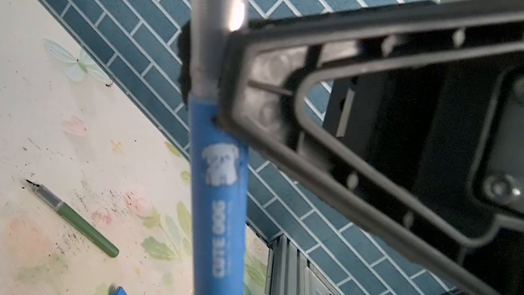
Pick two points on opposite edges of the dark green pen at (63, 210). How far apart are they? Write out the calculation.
Physical span ≈ 12.1 cm
Edges: (29, 180), (116, 255)
Apparent span = √((116 - 29)² + (255 - 180)²) = 115 px
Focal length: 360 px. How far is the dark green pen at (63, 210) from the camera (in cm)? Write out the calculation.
Depth = focal length · physical span / apparent span = 360 · 12.1 / 115 = 37.9 cm
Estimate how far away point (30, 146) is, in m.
0.419
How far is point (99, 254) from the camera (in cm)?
39.5
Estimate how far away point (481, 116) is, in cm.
7.9
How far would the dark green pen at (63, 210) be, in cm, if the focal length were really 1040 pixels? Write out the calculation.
Depth = focal length · physical span / apparent span = 1040 · 12.1 / 115 = 109.4 cm
